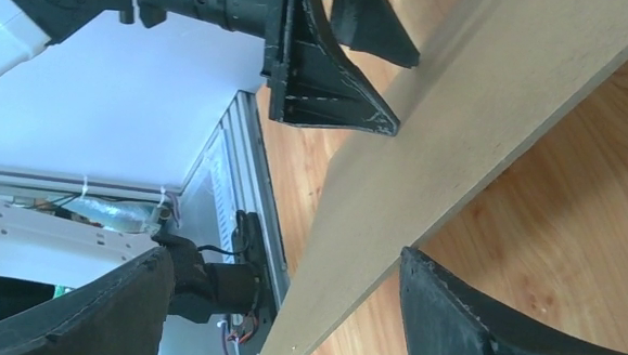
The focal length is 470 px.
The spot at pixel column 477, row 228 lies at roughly 0.34 metres from the camera.
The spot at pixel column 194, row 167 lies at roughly 0.86 metres from the camera.
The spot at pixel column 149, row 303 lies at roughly 0.12 metres from the camera.
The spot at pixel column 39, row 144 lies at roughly 0.74 metres from the camera.
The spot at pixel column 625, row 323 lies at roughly 0.25 metres from the camera.
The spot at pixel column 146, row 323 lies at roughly 0.12 metres from the camera.
